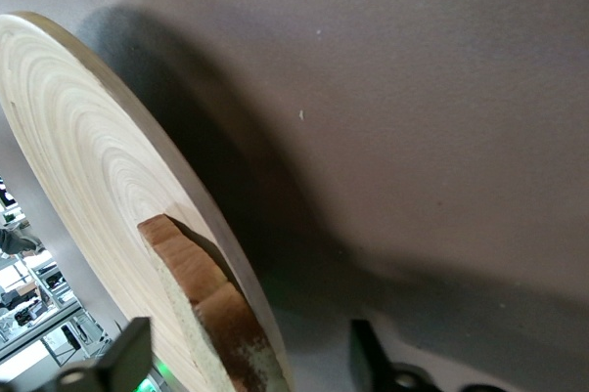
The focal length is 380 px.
How far do the fingertips need to slide left or right to match up with the round light-wood plate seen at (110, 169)?
[A] 10.9 centimeters to the left
[B] 10.9 centimeters to the right

A

whats the distance to the bread from the gripper fingers
[A] 3.2 centimeters
[B] 6.0 centimeters

A

Measured only along the gripper's pointing direction, how far away from the fingertips is the round light-wood plate?
[A] 11.5 centimeters
[B] 6.0 centimeters

A

Vertical misalignment, gripper frame, to the round light-wood plate: how much and which way?
[A] 6.4 centimeters down
[B] 6.4 centimeters up

B

